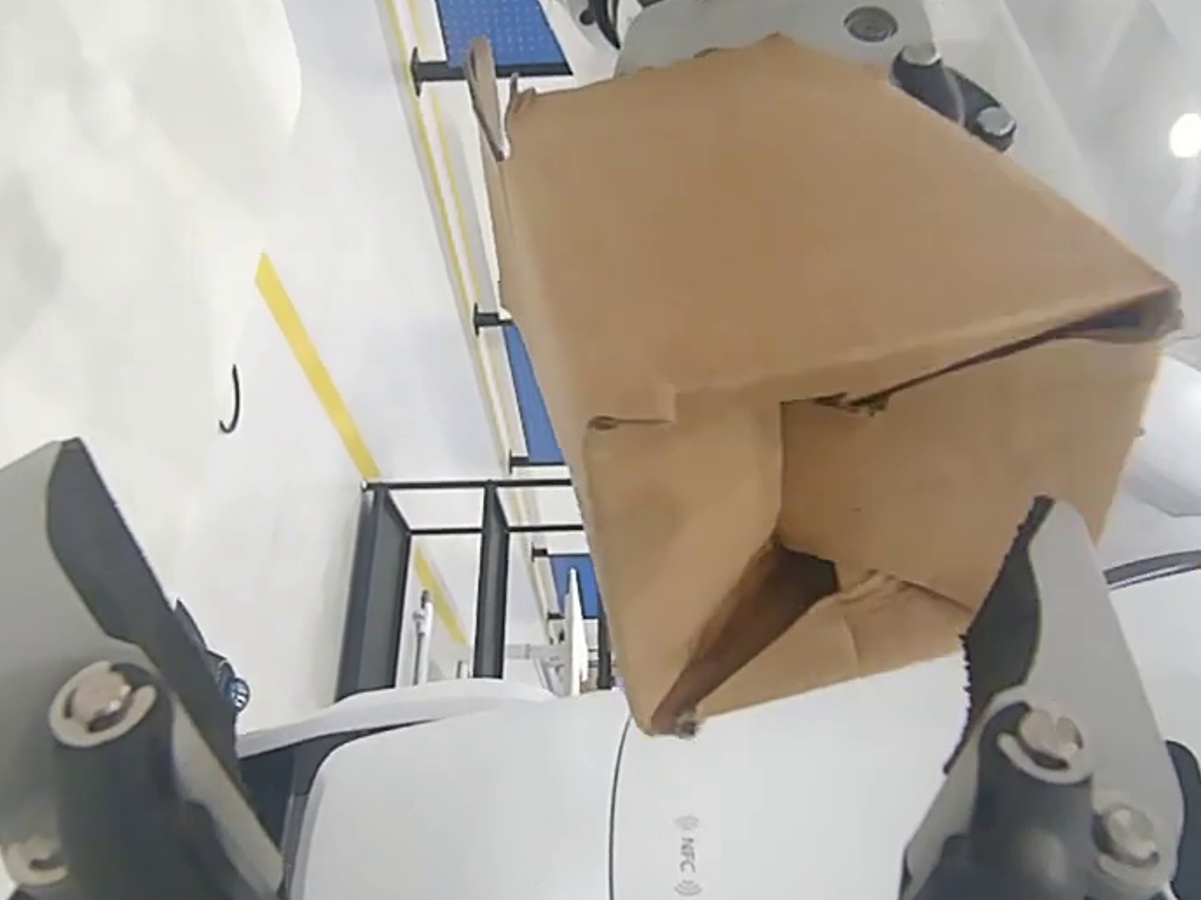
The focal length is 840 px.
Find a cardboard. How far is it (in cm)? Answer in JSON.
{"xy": [819, 335], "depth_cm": 10.5}
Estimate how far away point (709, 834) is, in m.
0.431
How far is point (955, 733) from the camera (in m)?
0.417
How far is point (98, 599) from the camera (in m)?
0.091
